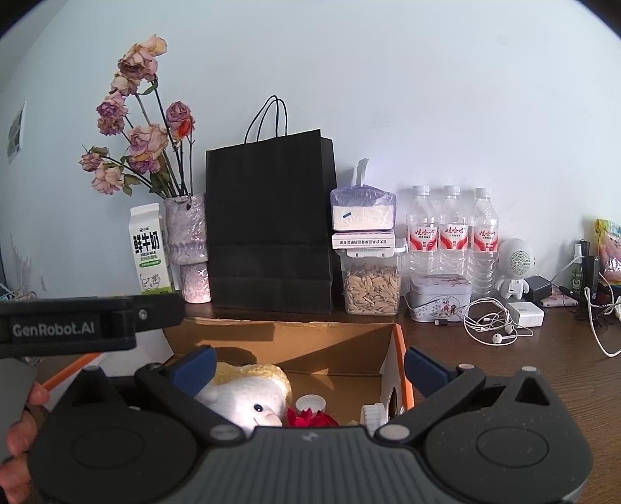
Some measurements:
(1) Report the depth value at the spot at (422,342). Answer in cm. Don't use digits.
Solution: Thirty-nine centimetres.
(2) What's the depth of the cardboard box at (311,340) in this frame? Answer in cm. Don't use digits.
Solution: Thirty-three centimetres.
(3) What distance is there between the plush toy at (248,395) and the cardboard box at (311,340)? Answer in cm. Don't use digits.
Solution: Fifteen centimetres.
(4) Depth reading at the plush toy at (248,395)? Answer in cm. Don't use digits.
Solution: Nineteen centimetres.
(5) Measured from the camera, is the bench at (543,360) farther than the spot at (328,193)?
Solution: No.
